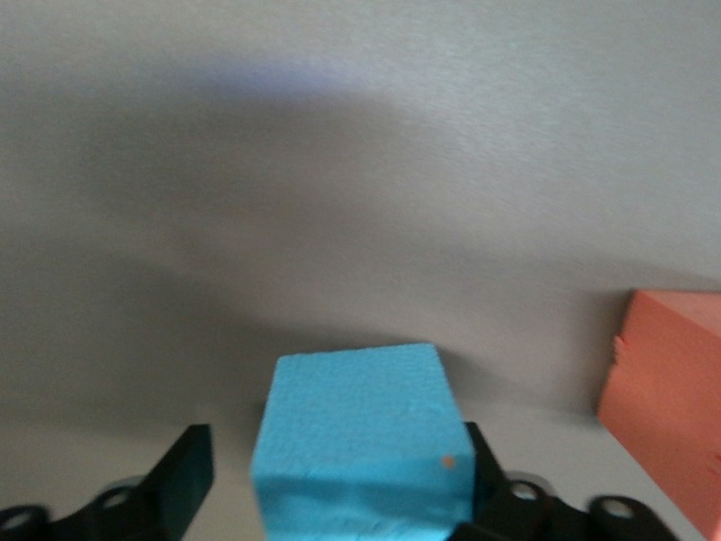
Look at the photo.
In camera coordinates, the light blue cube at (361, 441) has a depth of 12 centimeters.
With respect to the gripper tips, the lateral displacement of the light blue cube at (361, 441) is 1 centimeter to the right.
